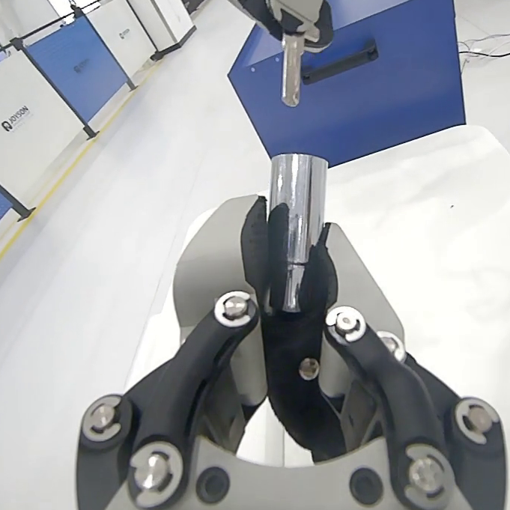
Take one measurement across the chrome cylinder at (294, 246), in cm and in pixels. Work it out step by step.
Real span ≈ 5.1 cm
Opposite edges: (290, 312), (300, 154)
Span in pixels = √((300 − 290)² + (312 − 154)²) = 158 px
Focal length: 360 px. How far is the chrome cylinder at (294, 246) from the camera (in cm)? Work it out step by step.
Distance from the camera = focal length × real span ÷ span in pixels = 360 × 5.1 ÷ 158 = 11.6 cm
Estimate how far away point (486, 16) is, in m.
2.412
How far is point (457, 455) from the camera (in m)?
0.067
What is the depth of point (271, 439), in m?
0.360
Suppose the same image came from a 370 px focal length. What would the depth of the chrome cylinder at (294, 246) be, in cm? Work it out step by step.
Distance from the camera = focal length × real span ÷ span in pixels = 370 × 5.1 ÷ 158 = 11.9 cm
